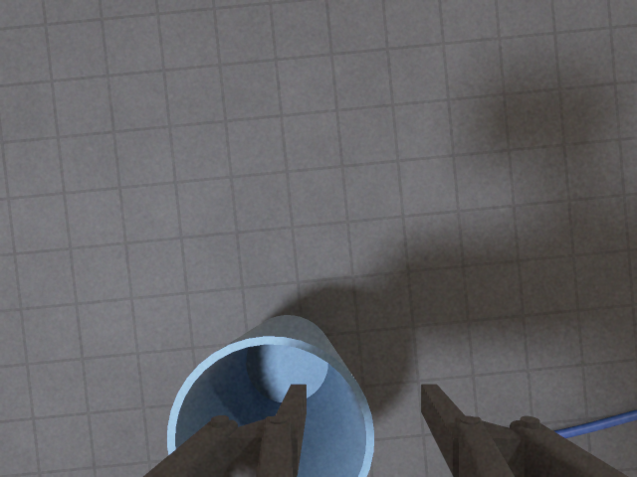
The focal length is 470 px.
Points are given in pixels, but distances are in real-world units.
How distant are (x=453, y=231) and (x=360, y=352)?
0.297ft

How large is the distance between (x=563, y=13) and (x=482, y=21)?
1.89 inches

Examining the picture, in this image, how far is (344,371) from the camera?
17.6 cm

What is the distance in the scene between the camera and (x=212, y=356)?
0.175 meters

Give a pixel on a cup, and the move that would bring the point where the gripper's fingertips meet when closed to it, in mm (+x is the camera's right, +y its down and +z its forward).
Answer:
(265, 387), offset (-46, 34, 119)

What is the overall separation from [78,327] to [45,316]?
0.067ft

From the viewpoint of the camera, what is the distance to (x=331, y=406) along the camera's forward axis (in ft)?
0.793

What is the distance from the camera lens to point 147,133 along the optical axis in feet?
0.908

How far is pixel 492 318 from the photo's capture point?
0.920 feet

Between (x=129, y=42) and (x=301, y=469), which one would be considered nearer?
(x=301, y=469)

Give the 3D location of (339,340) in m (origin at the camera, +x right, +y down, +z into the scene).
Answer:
(0.013, 0.061, 0.280)

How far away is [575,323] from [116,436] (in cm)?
28.2

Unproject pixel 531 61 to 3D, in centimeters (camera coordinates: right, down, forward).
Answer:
(12.5, -10.4, 27.7)

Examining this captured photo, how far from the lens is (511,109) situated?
0.910 feet

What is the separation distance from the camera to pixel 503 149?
278mm

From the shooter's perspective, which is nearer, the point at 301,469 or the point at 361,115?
the point at 301,469

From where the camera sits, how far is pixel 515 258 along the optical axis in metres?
0.280

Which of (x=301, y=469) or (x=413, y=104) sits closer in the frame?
(x=301, y=469)
